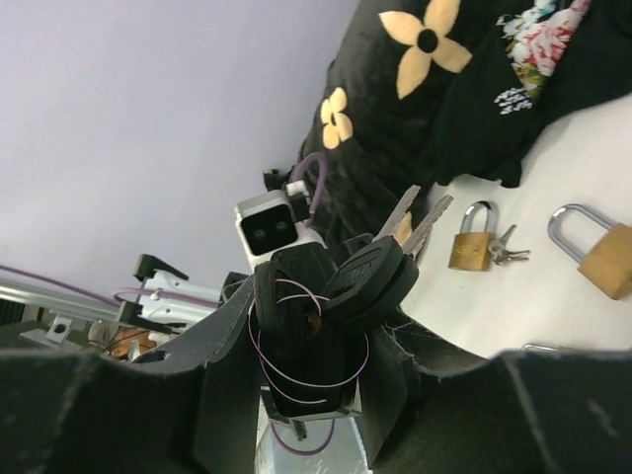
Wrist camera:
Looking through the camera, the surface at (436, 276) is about 58.8 centimeters away.
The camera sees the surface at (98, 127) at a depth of 79.6 centimeters.
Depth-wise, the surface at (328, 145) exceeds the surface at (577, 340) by 31.5 centimeters.
